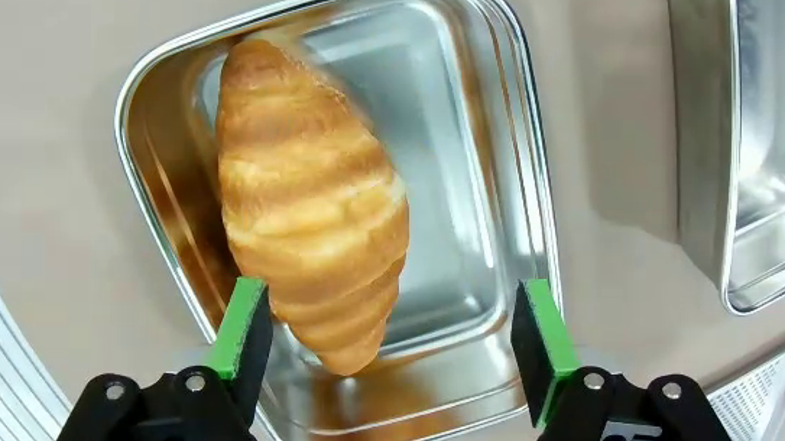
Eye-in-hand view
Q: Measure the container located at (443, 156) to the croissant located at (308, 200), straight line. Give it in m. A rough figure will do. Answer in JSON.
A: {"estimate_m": 0.07}
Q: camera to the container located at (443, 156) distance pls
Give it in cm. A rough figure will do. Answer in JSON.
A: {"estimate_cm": 22}
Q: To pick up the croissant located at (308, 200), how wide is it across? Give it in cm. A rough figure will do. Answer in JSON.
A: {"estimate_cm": 7}
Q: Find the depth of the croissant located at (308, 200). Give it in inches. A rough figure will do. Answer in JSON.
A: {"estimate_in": 7}
